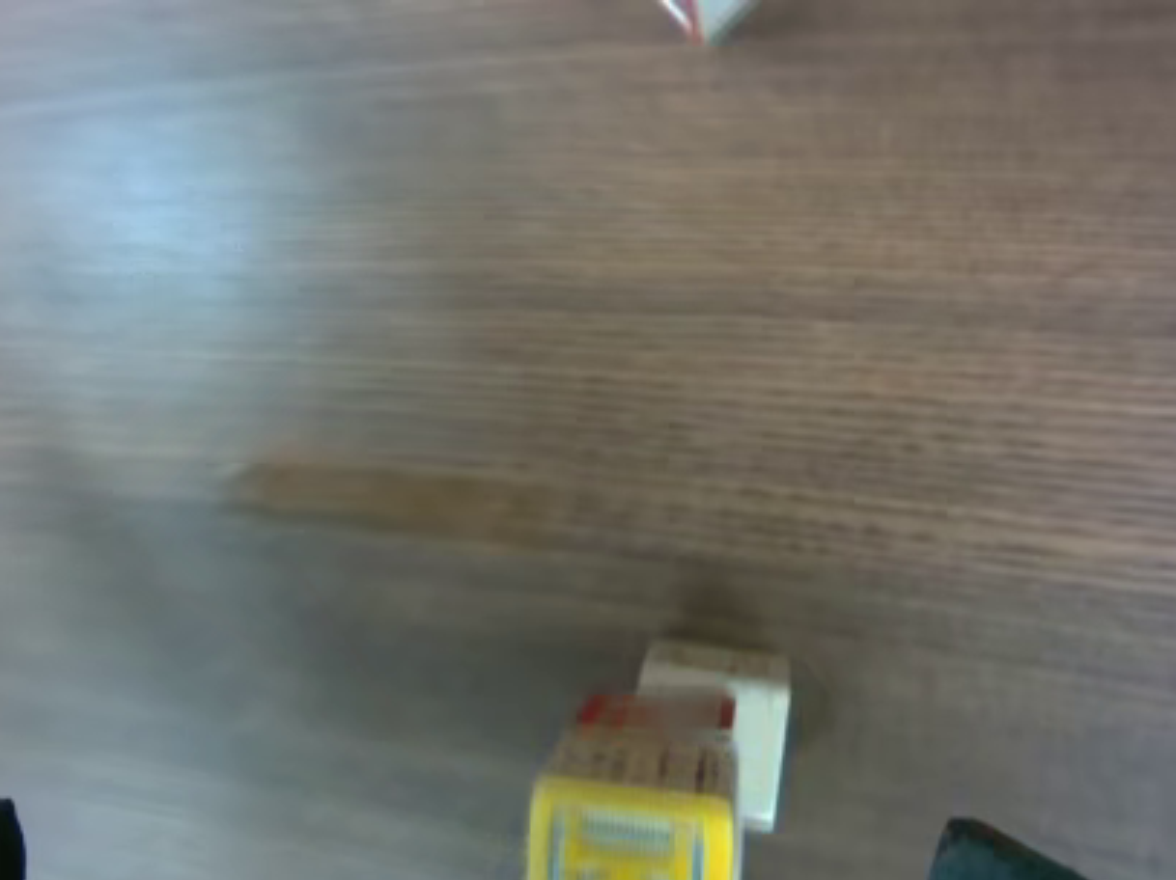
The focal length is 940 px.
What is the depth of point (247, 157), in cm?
24.0
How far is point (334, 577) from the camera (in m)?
0.243
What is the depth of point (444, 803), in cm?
23.9
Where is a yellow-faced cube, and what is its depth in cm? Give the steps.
Position in the image: (635, 829)
Edge pixels: (527, 861), (735, 876)
Size in the image = √((735 - 527)² + (876 - 861)²) = 209 px
True size ≈ 3.1 cm
Depth = focal length · true size / size in the image = 940 · 3.1 / 209 = 13.9 cm
